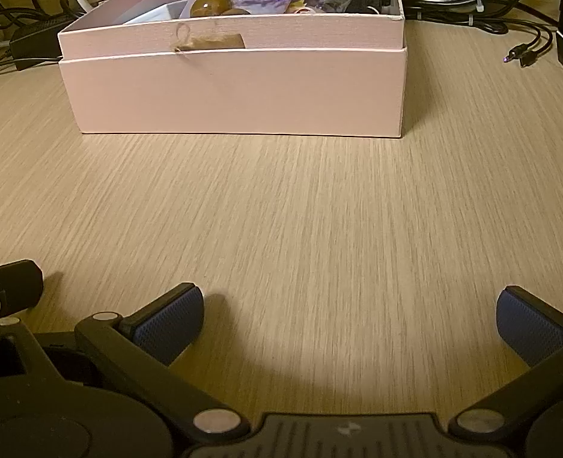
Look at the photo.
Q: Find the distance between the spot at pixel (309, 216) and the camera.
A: ~19.0 cm.
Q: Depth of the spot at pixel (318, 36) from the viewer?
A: ~19.5 cm.
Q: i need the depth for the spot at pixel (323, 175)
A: ~21.0 cm.
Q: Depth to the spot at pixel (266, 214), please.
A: ~19.4 cm.
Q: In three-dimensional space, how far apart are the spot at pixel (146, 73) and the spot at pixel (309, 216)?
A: ~11.7 cm.
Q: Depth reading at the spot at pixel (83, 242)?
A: ~19.2 cm.
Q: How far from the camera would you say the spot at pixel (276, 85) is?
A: ~21.5 cm.
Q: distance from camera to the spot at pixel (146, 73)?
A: ~22.2 cm.
